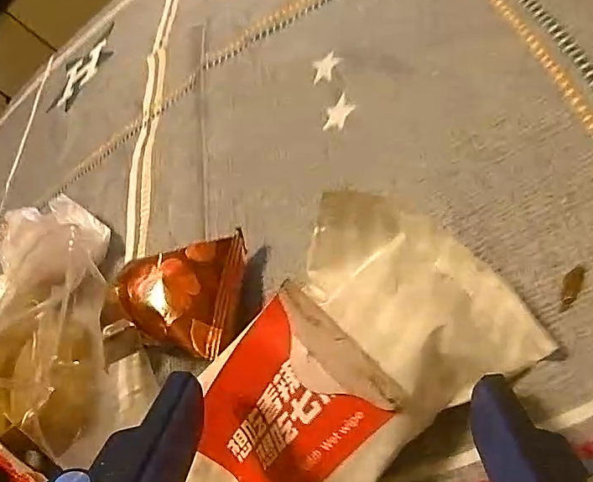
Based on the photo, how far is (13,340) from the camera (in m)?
0.249

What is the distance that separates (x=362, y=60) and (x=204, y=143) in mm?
91

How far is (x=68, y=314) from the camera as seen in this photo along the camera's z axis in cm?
23.7

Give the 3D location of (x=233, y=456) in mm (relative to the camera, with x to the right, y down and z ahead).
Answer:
(-19, 61, 138)

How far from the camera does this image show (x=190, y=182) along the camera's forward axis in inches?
9.70

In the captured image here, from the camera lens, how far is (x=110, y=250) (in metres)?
0.265

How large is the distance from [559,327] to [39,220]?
0.765ft

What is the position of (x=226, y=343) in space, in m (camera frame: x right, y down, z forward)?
(-0.024, 0.034, 0.170)

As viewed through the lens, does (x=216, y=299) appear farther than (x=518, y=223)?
Yes

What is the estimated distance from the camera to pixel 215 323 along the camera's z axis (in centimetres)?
17.0

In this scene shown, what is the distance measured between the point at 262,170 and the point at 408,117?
6.7 centimetres

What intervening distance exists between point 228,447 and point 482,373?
7.3 centimetres

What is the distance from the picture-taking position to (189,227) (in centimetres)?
23.0

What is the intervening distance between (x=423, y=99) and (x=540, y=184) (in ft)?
0.199

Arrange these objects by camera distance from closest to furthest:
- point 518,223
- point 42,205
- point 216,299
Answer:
point 518,223
point 216,299
point 42,205

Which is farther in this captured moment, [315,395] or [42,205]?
[42,205]

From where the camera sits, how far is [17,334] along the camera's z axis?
248mm

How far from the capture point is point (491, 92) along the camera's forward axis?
0.547 feet

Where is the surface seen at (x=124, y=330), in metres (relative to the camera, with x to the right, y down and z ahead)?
(-0.064, 0.033, 0.183)

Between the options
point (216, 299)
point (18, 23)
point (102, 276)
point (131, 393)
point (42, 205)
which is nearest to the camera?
point (216, 299)

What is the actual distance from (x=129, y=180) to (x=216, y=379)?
18.3 centimetres

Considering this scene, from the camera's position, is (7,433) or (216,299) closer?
(216,299)

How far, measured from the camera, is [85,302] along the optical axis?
9.66 inches
